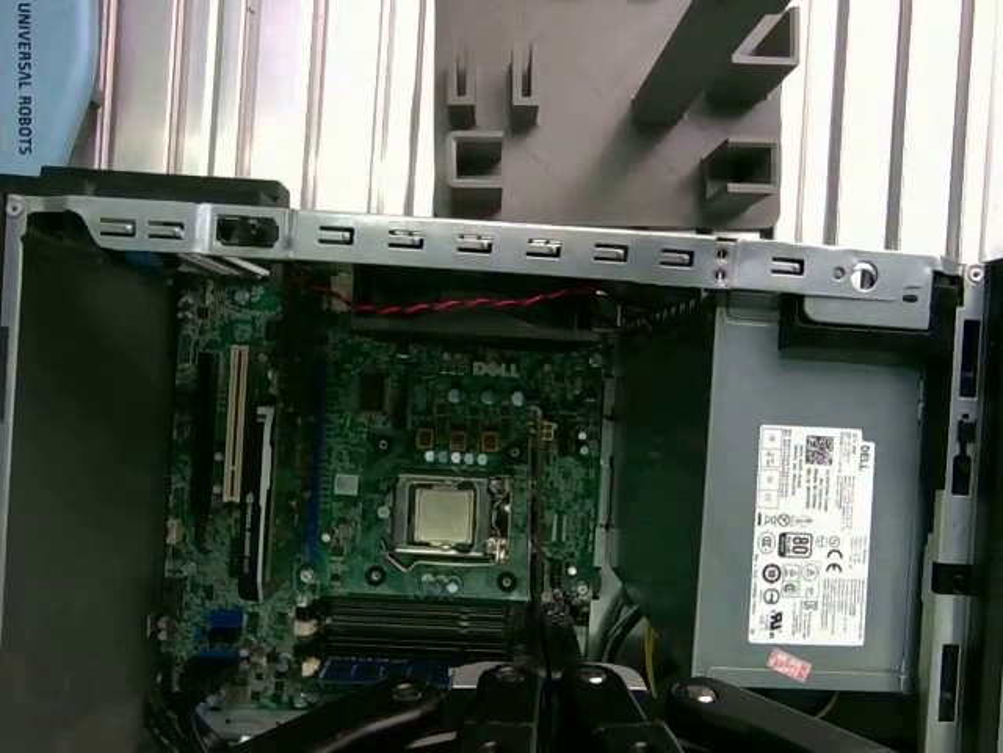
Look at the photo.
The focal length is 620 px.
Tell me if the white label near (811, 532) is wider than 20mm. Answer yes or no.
Yes.
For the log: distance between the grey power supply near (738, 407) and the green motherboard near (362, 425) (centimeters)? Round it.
21cm.
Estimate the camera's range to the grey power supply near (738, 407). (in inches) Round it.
9in.
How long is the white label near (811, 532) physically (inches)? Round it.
3in.
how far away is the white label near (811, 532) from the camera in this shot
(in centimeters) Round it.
22cm.
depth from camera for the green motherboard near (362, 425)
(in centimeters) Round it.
35cm.
